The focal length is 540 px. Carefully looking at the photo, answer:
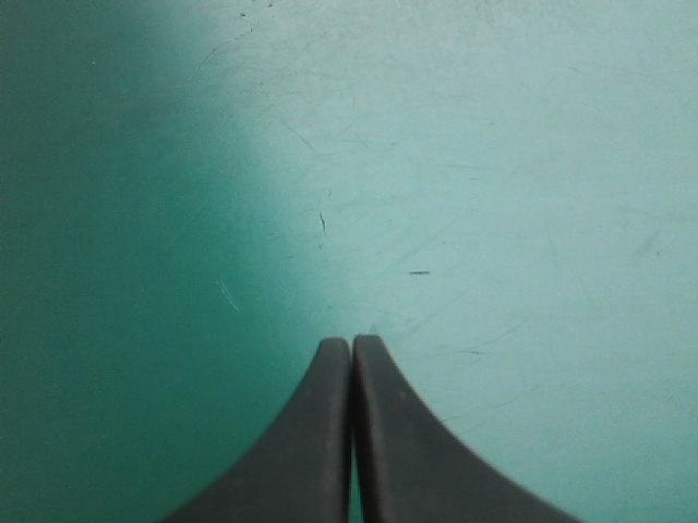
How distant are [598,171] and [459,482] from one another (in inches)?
8.73

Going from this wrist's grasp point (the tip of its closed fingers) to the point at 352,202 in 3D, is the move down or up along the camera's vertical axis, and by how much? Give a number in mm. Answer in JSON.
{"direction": "up", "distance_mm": 47}

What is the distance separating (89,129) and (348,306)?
6.55 inches

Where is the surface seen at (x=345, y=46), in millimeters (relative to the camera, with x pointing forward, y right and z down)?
(292, 0, -102)

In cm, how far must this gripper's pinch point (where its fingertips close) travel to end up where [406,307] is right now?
11.6

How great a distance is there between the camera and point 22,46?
0.307 m

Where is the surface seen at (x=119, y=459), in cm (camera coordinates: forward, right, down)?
(21.8, -9.0, 9.0)

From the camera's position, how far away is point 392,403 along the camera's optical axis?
87mm

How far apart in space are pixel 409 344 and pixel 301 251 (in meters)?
0.064

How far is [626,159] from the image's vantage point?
0.832ft

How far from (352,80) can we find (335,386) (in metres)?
0.219

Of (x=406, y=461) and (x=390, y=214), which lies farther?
(x=390, y=214)

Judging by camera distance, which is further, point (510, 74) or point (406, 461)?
point (510, 74)

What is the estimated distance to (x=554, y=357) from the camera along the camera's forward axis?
22.1 centimetres

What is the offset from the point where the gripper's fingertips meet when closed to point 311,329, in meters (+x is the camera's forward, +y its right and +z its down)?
(0.112, -0.016, 0.010)

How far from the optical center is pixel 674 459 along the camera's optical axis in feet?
0.667

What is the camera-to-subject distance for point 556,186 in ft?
0.823

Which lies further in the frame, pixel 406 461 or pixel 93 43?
pixel 93 43

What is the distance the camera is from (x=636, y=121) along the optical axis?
0.261 meters

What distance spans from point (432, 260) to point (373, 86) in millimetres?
100

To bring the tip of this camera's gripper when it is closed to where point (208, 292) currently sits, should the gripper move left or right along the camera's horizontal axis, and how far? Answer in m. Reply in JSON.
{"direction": "left", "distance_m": 0.063}

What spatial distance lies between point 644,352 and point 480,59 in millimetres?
161

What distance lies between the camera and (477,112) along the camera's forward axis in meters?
0.270

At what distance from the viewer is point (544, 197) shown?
0.249 metres

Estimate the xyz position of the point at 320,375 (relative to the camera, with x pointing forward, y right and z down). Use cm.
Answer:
(9.7, -0.4, 2.5)
